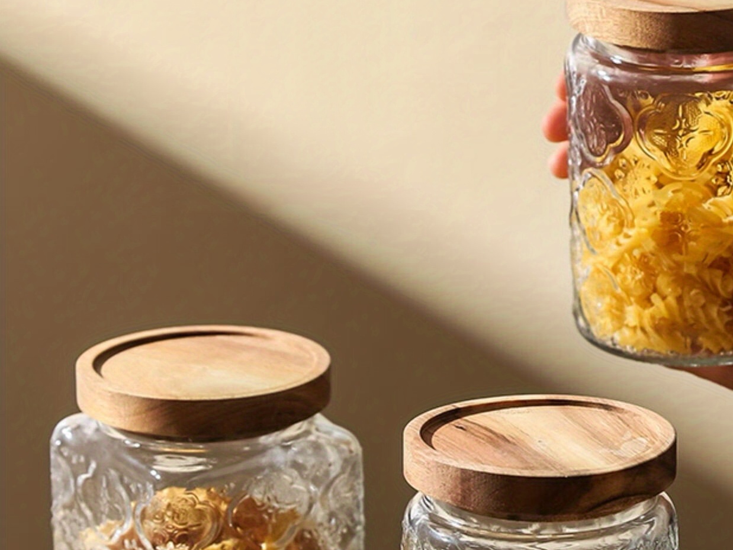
Estimate depth: the jar with yellow dried flowers located at (697,148). Report lengths in cm.
92.8

How long would the wooden lid located at (539,454) be if I held it up to a ruler? Report lengths in cm.
9.7

Judging from the image, how far is the jar with yellow dried flowers located at (697,148) from the wooden lid located at (539,454)? Report lengths in cm.
13.8

